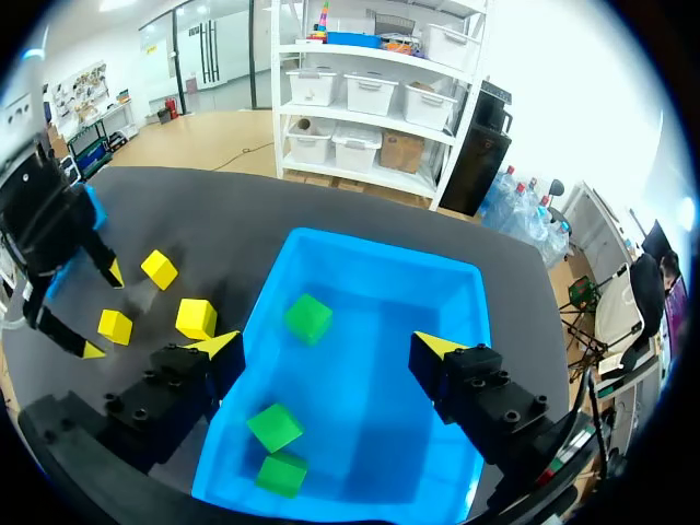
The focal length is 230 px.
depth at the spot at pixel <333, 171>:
1.420 m
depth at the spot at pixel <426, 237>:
0.298 m
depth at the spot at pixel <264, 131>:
2.084 m
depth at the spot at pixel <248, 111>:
2.585 m
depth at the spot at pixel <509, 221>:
1.071 m
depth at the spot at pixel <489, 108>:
0.972 m
